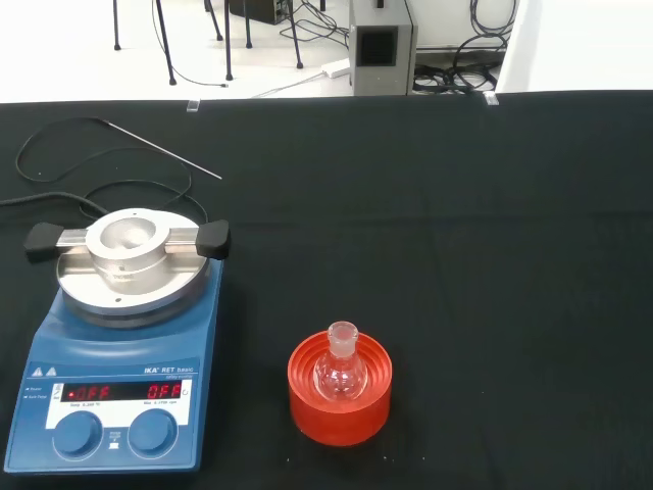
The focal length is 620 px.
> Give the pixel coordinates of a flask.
(x=340, y=370)
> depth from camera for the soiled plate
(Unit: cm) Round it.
Soiled plate not visible
